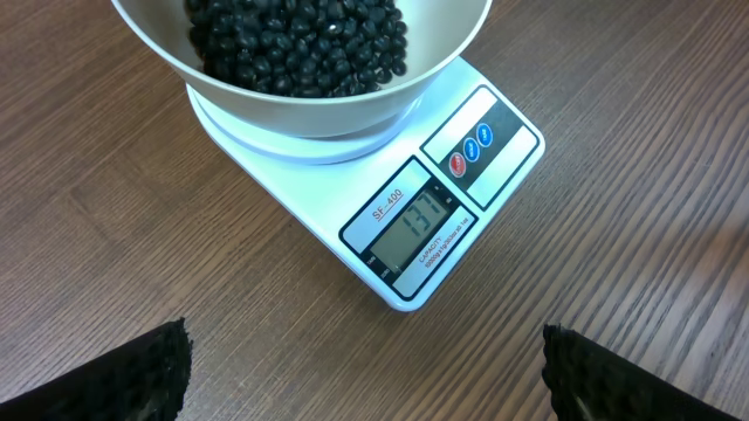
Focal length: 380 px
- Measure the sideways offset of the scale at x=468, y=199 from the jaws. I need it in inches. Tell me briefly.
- I'd say 2 in right.
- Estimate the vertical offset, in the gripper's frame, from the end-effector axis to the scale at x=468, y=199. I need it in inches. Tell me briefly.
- The gripper should go 1 in down.
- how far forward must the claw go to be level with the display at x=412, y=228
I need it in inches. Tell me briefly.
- About 5 in along the axis.
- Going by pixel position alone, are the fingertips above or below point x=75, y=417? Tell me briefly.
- In the image, the fingertips are above point x=75, y=417.
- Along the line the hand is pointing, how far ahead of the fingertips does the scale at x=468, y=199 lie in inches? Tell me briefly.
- About 6 in, forward only.
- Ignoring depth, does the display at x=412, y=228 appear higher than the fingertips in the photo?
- Yes.
